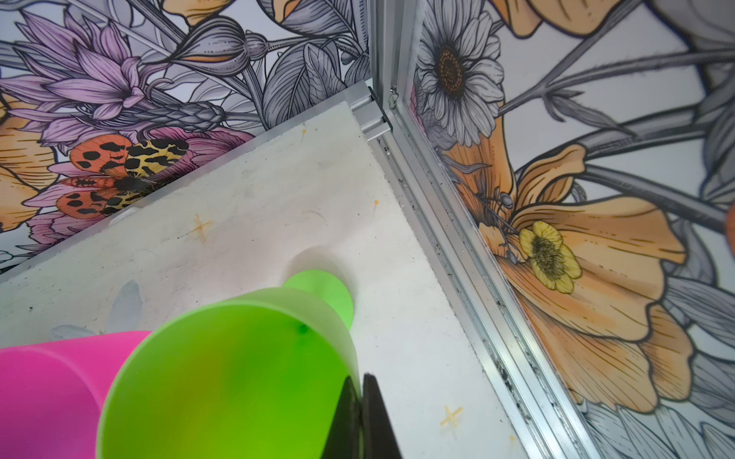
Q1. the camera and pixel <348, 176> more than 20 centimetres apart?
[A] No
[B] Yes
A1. B

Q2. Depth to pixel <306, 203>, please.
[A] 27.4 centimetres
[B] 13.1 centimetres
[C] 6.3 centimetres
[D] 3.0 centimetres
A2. A

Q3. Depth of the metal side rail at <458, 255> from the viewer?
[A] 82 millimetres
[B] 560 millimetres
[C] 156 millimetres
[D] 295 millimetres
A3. D

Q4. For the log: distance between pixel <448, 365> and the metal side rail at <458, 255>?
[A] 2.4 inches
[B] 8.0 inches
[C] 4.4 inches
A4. C

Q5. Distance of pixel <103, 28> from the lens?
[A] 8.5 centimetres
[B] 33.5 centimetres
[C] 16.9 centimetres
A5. C

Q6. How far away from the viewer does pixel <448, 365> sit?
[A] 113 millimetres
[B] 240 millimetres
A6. B

